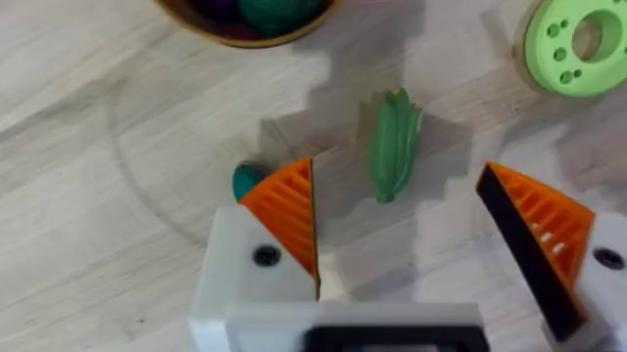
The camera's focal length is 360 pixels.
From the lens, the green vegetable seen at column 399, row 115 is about 28.8 centimeters away.
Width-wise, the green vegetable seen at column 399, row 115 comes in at 3.6 centimeters.
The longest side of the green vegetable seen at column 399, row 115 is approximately 9.7 centimeters.
